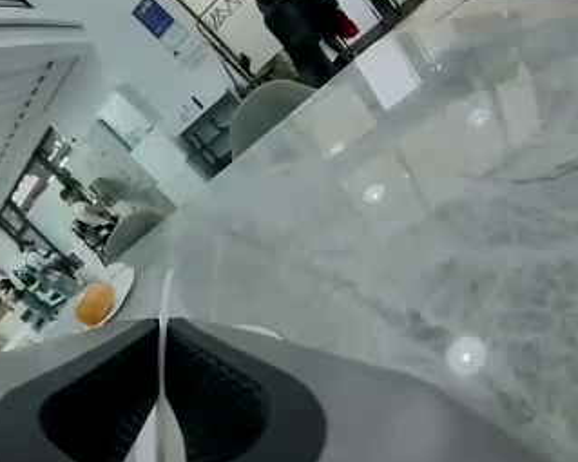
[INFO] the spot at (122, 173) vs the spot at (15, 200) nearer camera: The spot at (122, 173)
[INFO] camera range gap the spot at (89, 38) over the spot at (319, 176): 1.72 metres
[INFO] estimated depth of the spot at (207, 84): 2.68 metres
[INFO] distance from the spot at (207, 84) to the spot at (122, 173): 1.46 metres
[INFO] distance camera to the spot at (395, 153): 0.30 metres
